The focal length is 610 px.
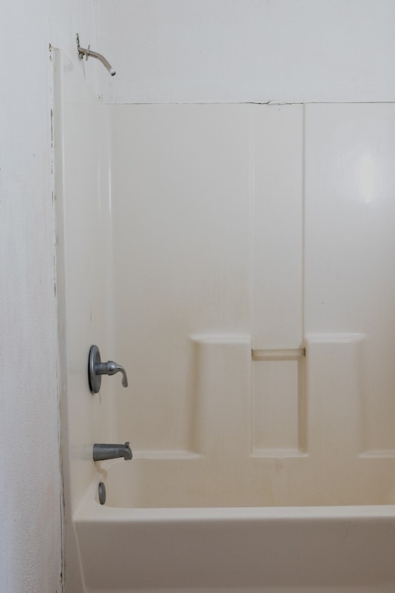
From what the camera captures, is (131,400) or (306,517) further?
(131,400)

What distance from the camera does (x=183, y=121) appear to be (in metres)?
2.43

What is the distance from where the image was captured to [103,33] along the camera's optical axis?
2.45 metres

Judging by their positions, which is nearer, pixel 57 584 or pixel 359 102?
pixel 57 584

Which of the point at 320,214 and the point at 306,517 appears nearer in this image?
the point at 306,517

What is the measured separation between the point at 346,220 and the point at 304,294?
34cm

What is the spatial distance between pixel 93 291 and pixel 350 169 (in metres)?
1.12

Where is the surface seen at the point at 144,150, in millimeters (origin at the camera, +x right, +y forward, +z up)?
(-209, 2447, 580)

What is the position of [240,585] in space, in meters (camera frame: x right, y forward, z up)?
(0.13, 1.76, -0.84)

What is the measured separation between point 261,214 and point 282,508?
1.16 meters

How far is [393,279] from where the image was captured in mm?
2445

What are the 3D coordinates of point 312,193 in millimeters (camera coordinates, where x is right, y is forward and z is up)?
(459, 2433, 411)

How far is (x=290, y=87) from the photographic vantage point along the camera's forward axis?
242 centimetres

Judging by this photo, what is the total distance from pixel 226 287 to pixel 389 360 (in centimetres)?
72

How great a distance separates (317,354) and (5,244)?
146 cm

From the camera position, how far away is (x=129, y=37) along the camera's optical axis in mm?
2443

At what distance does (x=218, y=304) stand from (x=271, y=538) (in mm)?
984

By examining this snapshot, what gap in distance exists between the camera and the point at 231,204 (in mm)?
2447

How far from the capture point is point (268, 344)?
8.05ft

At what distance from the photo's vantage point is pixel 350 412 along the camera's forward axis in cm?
242

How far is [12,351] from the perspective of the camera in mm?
1352
